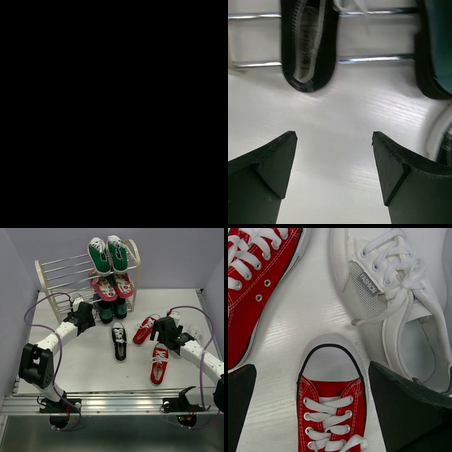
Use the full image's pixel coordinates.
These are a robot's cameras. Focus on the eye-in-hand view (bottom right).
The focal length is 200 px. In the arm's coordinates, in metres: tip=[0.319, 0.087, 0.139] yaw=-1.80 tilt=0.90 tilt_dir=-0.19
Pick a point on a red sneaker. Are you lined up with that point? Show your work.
Red sneaker: pixel (329, 420)
Spot straight below the gripper: (317, 360)
Offset right in the picture: about 0.012 m
Offset up in the picture: about -0.065 m
Picture right, in the arm's axes = (cos(yaw), sin(yaw)) = (cos(-1.80), sin(-1.80)) = (-0.227, -0.974)
Picture up, in the arm's axes = (-sin(yaw), cos(yaw)) = (0.974, -0.227)
Move = offset right * picture right + offset up * picture up = 0.012 * (-0.227, -0.974) + (-0.065) * (0.974, -0.227) = (-0.066, 0.003) m
Goal = tip + move = (0.319, 0.087) + (-0.066, 0.003) = (0.253, 0.090) m
Distance to move = sqrt((-0.066)^2 + 0.003^2) = 0.066 m
Lined up (within 0.02 m)? 0.066 >= 0.02, so no
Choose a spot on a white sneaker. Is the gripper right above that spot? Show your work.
White sneaker: pixel (393, 305)
Spot straight below the gripper: (317, 360)
Offset right in the picture: about 0.071 m
Offset up in the picture: about 0.052 m
Picture right, in the arm's axes = (cos(yaw), sin(yaw)) = (cos(-1.80), sin(-1.80)) = (-0.227, -0.974)
Picture up, in the arm's axes = (-sin(yaw), cos(yaw)) = (0.974, -0.227)
Move = offset right * picture right + offset up * picture up = 0.071 * (-0.227, -0.974) + 0.052 * (0.974, -0.227) = (0.035, -0.081) m
Goal = tip + move = (0.319, 0.087) + (0.035, -0.081) = (0.354, 0.006) m
Distance to move = sqrt(0.035^2 + (-0.081)^2) = 0.088 m
Lined up (within 0.02 m)? 0.088 >= 0.02, so no
